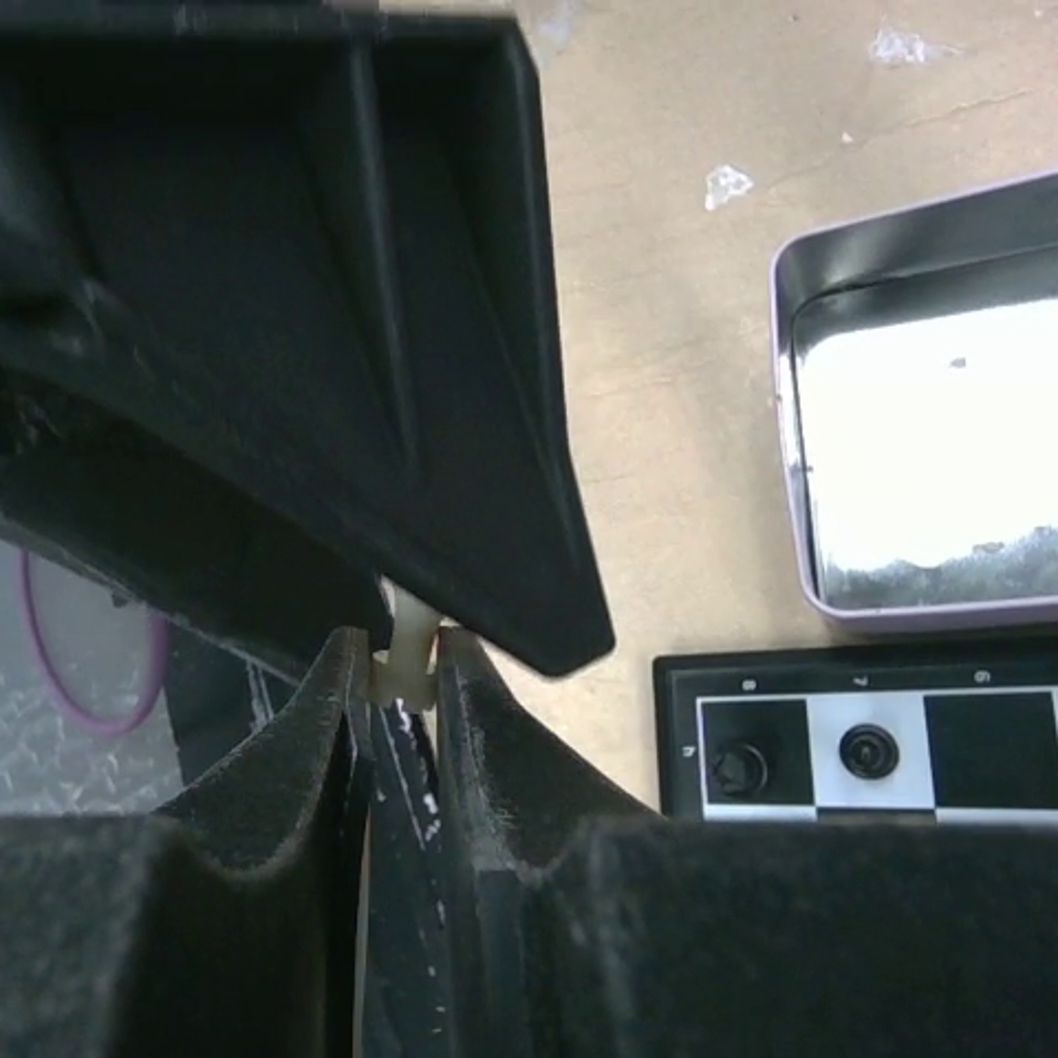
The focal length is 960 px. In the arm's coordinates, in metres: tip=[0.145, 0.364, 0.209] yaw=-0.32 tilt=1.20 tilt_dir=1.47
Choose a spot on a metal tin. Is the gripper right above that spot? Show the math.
Metal tin: pixel (1054, 331)
Spot straight below the gripper: (691, 714)
Gap right in the image ≈ 0.114 m
Gap up in the image ≈ 0.110 m
Image right, in the arm's axes = (cos(yaw), sin(yaw)) = (cos(-0.32), sin(-0.32)) = (0.949, -0.315)
Image up, in the arm's axes = (-sin(yaw), cos(yaw)) = (0.315, 0.949)
Move = gap right × image right + gap up × image up = 0.114 × (0.949, -0.315) + 0.110 × (0.315, 0.949) = (0.143, 0.068) m
Target = tip + move = (0.145, 0.364) + (0.143, 0.068) = (0.288, 0.432) m
Distance to move = √(0.143² + 0.068²) = 0.158 m
Lined up (within 0.02 m)? 0.158 ≥ 0.02, so no
